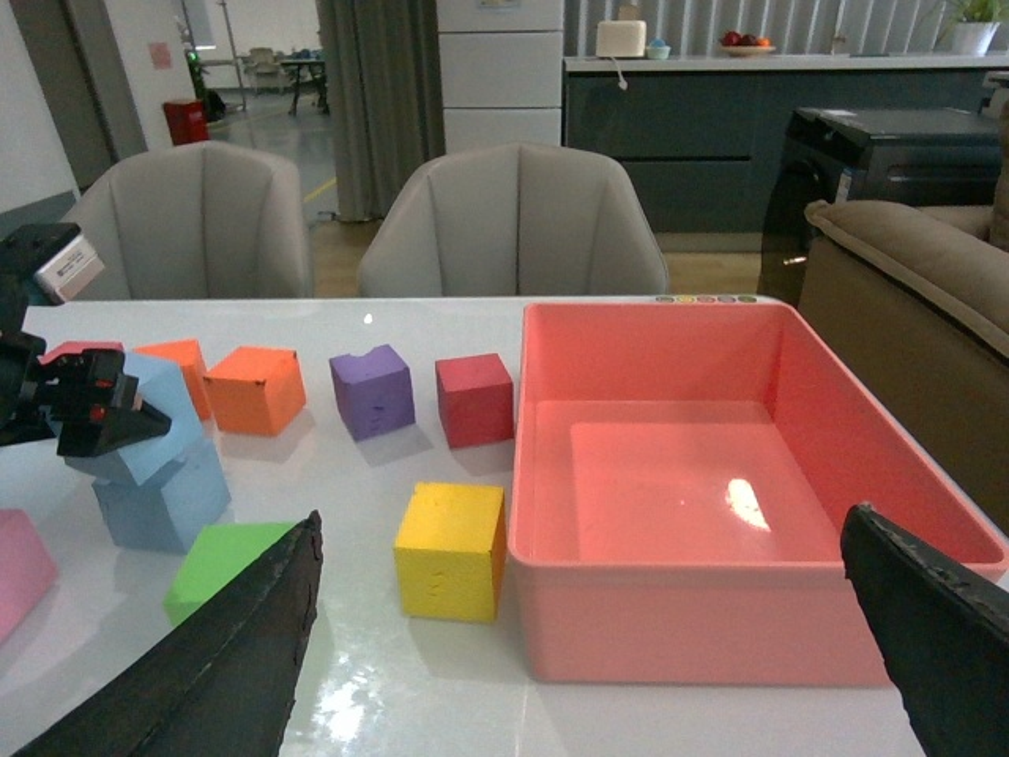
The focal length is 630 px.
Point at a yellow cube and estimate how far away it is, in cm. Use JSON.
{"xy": [450, 543], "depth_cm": 37.6}
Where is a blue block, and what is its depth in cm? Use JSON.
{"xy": [160, 516], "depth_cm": 43.7}
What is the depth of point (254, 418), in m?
0.579
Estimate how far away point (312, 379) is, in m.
0.683
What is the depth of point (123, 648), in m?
0.392
